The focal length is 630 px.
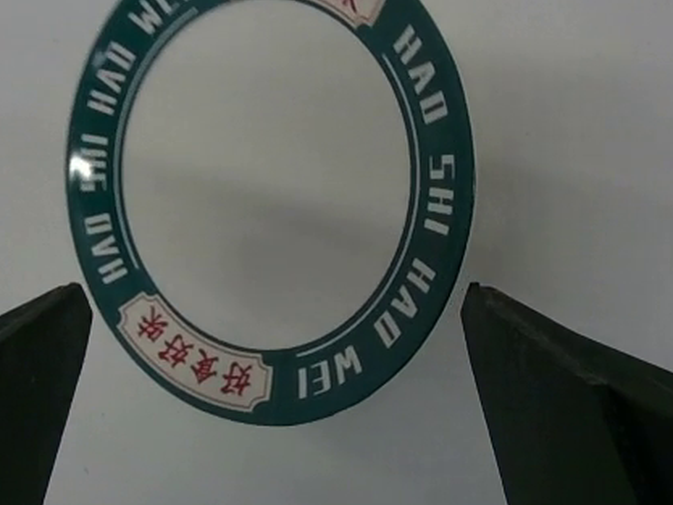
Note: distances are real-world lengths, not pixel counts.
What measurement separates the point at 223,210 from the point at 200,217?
0.012 metres

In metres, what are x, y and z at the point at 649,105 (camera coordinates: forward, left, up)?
(0.177, -0.086, 0.041)

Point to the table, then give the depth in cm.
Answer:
[651, 26], 17.4 cm

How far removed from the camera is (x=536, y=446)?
0.108 m

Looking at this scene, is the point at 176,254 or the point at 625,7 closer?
the point at 625,7

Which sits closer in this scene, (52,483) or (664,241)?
(664,241)

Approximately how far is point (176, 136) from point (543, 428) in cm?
19.7

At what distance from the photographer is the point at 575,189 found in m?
0.188

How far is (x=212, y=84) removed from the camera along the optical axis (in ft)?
0.805

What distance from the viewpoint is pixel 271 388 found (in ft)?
0.794

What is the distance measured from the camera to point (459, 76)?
0.195 meters

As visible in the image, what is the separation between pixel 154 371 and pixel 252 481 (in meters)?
0.060

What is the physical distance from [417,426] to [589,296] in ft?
0.237

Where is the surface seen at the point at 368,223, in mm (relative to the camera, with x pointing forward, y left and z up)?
(218, -11, 10)

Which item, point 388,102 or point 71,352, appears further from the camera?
point 388,102

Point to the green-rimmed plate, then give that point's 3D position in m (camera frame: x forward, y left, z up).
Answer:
[425,204], at (0.207, -0.029, 0.016)

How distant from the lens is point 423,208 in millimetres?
208

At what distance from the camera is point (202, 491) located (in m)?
0.270

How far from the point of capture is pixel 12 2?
1.007 feet
